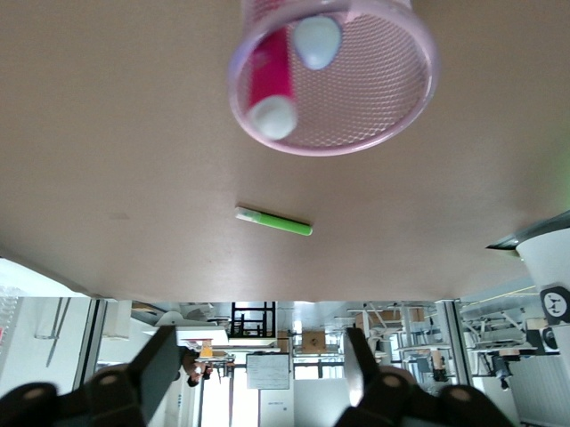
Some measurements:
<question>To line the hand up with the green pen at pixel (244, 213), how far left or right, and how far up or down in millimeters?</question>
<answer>45mm left, 24mm up</answer>
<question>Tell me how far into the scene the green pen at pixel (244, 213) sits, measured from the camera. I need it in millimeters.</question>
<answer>479mm</answer>
